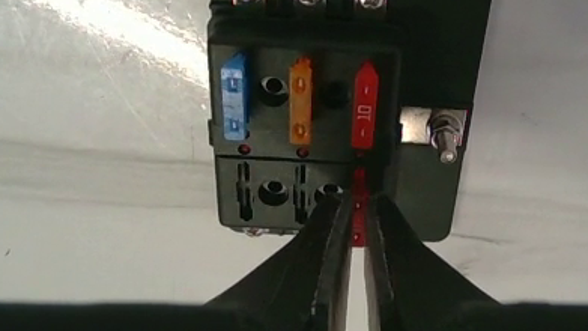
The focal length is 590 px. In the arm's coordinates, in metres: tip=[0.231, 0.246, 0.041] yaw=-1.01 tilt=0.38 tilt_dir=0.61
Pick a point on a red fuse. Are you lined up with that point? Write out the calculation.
Red fuse: at (366, 85)
Going straight down, the gripper lands at: (348, 180)
Offset right in the image ~ 0.005 m
Offset up in the image ~ 0.029 m
Image right, in the arm's axes = (cos(yaw), sin(yaw)) = (cos(-1.01), sin(-1.01)) = (0.532, -0.847)
Image up, in the arm's axes = (-sin(yaw), cos(yaw)) = (0.847, 0.532)
Move = offset right * image right + offset up * image up = 0.005 * (0.532, -0.847) + 0.029 * (0.847, 0.532) = (0.027, 0.011) m
New position = tip + move = (0.231, 0.246) + (0.027, 0.011) = (0.258, 0.257) m
Length of the move = sqrt(0.027**2 + 0.011**2) = 0.029 m
Lined up (within 0.02 m)? 0.029 >= 0.02, so no
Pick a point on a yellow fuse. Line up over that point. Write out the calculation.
Yellow fuse: at (301, 85)
Going straight down, the gripper lands at: (348, 180)
Offset right in the image ~ -0.010 m
Offset up in the image ~ 0.029 m
Image right, in the arm's axes = (cos(yaw), sin(yaw)) = (cos(-1.01), sin(-1.01)) = (0.532, -0.847)
Image up, in the arm's axes = (-sin(yaw), cos(yaw)) = (0.847, 0.532)
Move = offset right * image right + offset up * image up = -0.010 * (0.532, -0.847) + 0.029 * (0.847, 0.532) = (0.019, 0.024) m
New position = tip + move = (0.231, 0.246) + (0.019, 0.024) = (0.250, 0.270) m
Length of the move = sqrt(0.019**2 + 0.024**2) = 0.031 m
Lined up before moving (within 0.02 m)? 0.031 >= 0.02, so no
